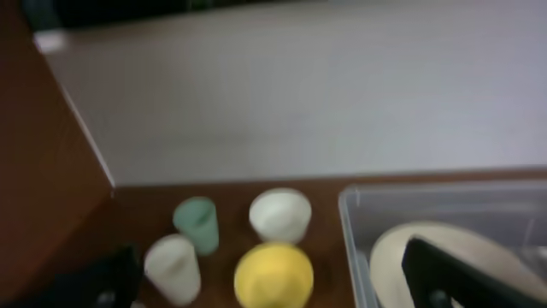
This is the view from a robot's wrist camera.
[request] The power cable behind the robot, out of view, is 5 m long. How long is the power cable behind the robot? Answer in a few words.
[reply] 5 m
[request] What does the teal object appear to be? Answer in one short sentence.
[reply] It appears to be a cup.
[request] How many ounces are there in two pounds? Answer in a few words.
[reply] 32 ounces
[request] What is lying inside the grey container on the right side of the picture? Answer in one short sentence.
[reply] It is a pale, round object that looks like a plate.
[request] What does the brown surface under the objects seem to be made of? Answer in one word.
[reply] Wood
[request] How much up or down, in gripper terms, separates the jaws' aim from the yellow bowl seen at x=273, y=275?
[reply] That's 318mm down, gripper frame.
